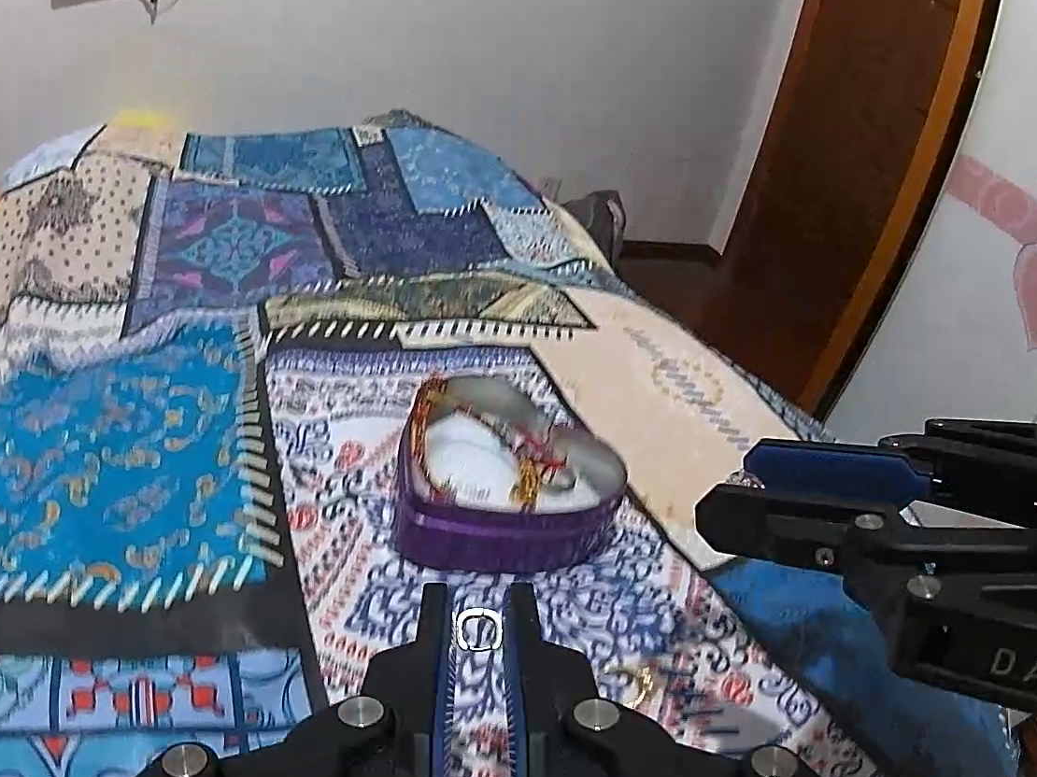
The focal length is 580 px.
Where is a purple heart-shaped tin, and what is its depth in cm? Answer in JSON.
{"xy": [496, 543], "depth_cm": 21.3}
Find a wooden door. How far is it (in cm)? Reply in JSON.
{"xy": [856, 136], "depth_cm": 135.7}
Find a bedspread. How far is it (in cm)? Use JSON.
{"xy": [108, 454], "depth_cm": 23.8}
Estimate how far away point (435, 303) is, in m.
0.388
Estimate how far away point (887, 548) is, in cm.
9.4
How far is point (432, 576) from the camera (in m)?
0.219
